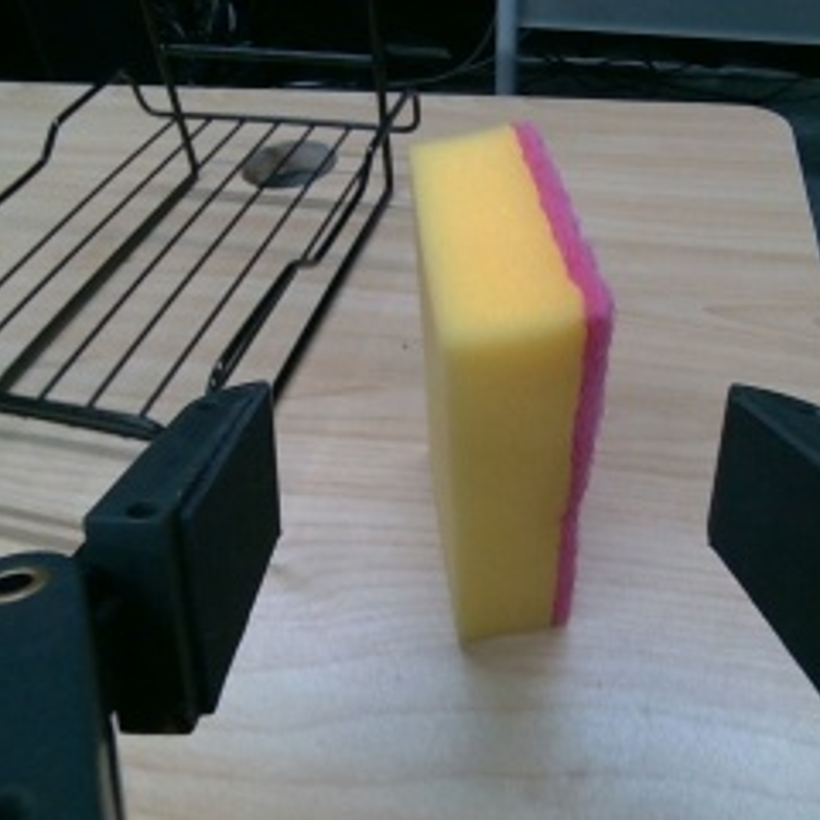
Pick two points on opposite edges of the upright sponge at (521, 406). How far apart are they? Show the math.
True span ~ 12.4 cm
Opposite edges: (505, 128), (535, 629)
Apparent span = sqrt((535 - 505)**2 + (629 - 128)**2) = 502 px
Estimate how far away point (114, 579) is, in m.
0.07
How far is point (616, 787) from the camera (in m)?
0.17
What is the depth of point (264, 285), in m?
0.32
